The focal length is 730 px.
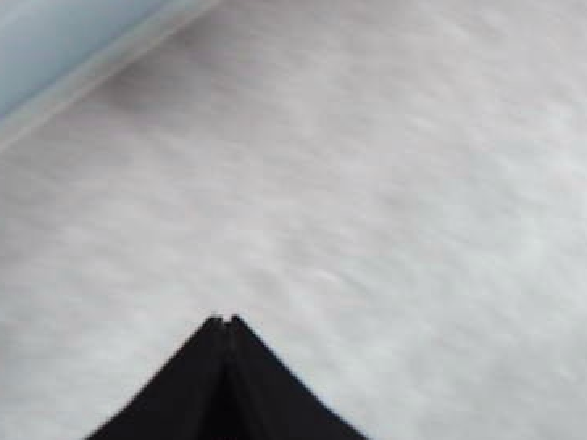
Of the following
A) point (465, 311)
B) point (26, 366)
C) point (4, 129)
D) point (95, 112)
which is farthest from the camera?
point (465, 311)

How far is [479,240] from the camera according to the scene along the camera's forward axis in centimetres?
21.8

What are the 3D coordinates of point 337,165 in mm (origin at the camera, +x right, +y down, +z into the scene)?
(12, -15, 201)

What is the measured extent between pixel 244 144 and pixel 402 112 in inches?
1.71

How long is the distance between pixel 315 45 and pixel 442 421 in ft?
0.411

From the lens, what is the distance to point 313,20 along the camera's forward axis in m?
0.186

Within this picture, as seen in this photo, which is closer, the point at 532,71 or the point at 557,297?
the point at 532,71

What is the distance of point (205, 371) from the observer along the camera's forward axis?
0.349ft

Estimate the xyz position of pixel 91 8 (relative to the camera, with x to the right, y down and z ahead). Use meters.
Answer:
(-0.035, -0.037, 0.124)

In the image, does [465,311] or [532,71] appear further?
[465,311]

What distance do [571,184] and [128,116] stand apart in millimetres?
127

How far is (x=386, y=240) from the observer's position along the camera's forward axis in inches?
8.34

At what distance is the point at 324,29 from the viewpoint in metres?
0.187

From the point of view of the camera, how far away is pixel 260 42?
18.5cm

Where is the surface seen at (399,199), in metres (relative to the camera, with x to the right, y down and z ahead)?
(0.029, -0.006, 0.208)

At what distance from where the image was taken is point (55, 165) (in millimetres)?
185

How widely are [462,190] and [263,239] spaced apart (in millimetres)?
57

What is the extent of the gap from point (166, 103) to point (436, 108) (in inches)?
2.85

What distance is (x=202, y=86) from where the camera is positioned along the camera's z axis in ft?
0.609

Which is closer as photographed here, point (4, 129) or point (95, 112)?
point (4, 129)

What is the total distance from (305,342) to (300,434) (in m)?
0.128

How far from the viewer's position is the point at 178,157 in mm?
191

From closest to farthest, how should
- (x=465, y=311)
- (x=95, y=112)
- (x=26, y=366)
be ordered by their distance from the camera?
1. (x=95, y=112)
2. (x=26, y=366)
3. (x=465, y=311)
